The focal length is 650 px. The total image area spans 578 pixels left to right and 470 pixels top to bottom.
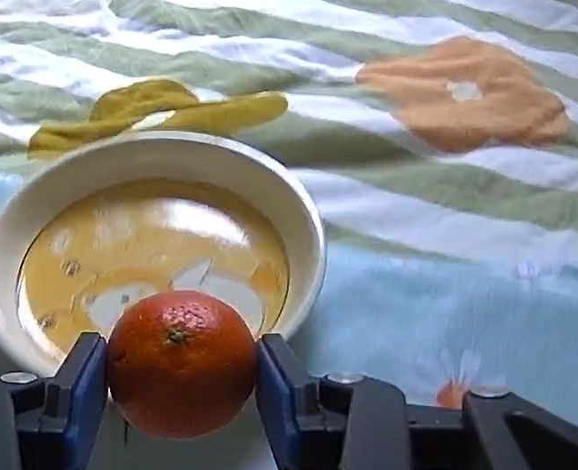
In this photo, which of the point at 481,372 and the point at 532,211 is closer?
the point at 481,372

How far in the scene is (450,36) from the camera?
3.134 feet

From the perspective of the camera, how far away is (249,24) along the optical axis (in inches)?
37.83

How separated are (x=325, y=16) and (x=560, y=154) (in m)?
0.422

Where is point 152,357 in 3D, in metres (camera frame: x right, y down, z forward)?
(-0.026, 0.024, 0.124)

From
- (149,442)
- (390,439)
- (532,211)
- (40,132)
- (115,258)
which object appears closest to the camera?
(390,439)

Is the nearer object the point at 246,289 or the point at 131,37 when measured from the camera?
the point at 246,289

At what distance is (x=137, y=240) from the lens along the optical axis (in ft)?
1.331

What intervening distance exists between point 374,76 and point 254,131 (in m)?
0.225

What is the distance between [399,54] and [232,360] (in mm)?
860

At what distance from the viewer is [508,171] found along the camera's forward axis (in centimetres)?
75.0

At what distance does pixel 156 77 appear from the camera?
2.852 feet

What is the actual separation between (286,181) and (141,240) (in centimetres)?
9.7

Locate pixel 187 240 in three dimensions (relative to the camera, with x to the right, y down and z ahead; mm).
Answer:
(-62, 3, 407)

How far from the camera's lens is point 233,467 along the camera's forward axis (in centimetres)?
31.4

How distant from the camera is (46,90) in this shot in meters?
0.847

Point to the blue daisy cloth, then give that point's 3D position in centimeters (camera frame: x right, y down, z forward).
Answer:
(479,322), at (11.5, 5.2, 38.4)

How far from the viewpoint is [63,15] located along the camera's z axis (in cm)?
98.2
